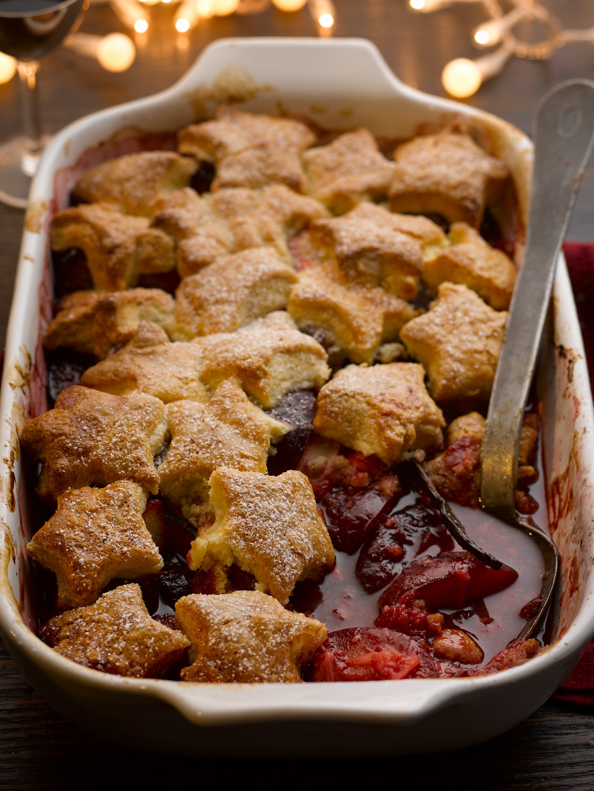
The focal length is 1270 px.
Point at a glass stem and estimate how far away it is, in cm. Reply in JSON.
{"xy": [30, 104], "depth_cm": 74.5}
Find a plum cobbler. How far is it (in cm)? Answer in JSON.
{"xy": [278, 411], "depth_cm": 56.5}
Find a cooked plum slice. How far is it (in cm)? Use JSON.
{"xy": [447, 580], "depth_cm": 52.0}
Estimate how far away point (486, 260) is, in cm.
63.3
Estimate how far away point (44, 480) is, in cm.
53.6
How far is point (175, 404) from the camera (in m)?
0.56
